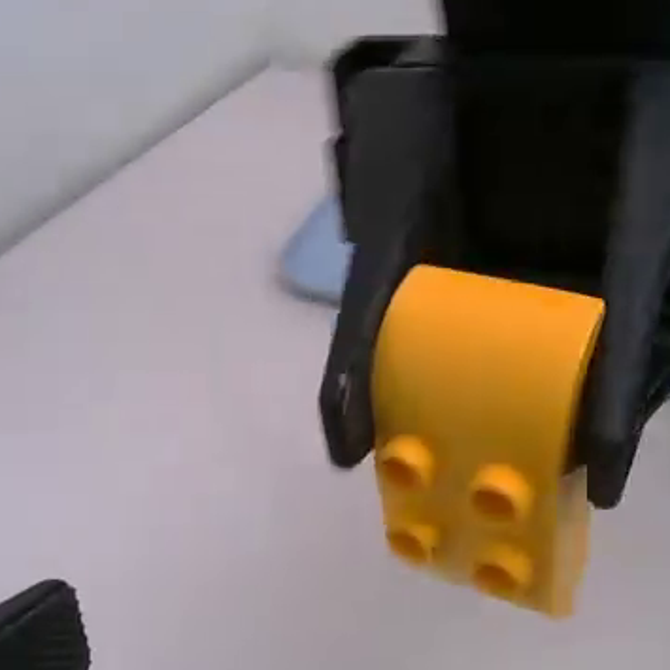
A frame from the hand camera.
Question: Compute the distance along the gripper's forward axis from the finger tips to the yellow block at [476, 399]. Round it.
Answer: about 2 centimetres

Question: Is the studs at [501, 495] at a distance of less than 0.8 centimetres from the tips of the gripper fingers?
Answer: no

